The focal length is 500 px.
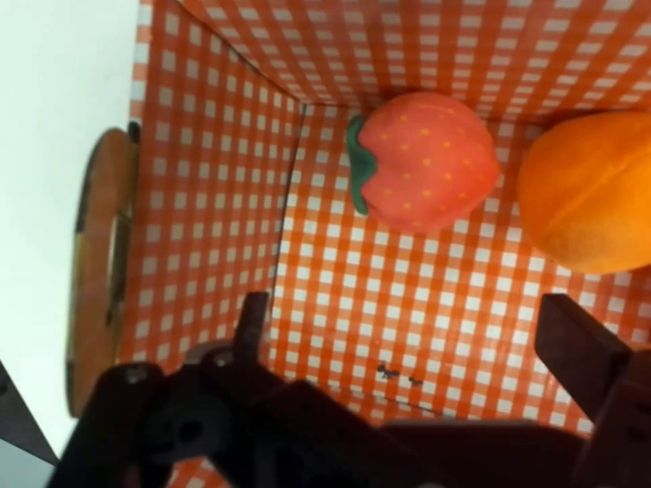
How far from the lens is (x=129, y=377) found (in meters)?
0.10

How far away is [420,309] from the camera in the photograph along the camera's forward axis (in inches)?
9.91

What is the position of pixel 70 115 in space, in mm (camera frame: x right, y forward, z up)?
(-141, 270, 71)

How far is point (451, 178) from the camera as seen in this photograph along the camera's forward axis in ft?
0.62

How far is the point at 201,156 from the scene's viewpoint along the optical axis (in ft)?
0.60

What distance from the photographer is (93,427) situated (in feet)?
0.30

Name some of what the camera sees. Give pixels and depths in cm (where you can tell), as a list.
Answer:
- orange fruit (615, 193)
- green-leafed strawberry (428, 163): 18.7 cm

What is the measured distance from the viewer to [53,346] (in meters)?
0.32

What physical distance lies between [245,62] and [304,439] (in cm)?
15.2

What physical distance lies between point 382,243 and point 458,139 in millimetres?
75

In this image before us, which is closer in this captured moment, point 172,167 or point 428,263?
point 172,167

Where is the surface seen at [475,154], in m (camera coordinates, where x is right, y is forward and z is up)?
(0.056, 0.188, 0.034)

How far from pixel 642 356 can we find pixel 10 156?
1.050 feet

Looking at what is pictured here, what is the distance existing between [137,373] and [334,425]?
46 mm

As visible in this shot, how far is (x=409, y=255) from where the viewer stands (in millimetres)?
246

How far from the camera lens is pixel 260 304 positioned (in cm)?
14.4

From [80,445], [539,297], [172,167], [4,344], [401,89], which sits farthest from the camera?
[4,344]

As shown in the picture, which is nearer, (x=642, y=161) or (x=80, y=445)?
(x=80, y=445)
